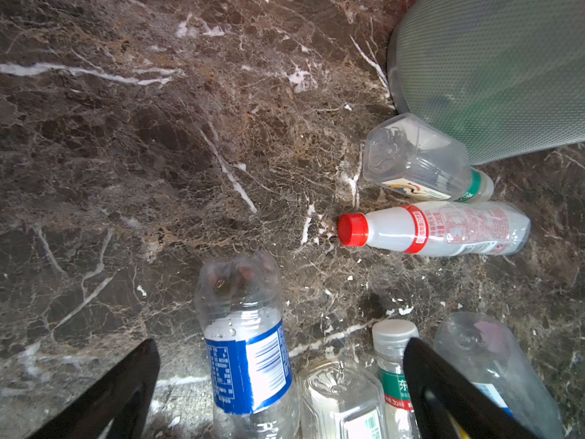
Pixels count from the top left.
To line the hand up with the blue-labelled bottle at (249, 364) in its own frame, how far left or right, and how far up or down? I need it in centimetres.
1.7 centimetres left, then 6.4 centimetres down.
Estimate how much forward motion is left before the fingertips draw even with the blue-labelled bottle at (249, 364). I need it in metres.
0.038 metres.
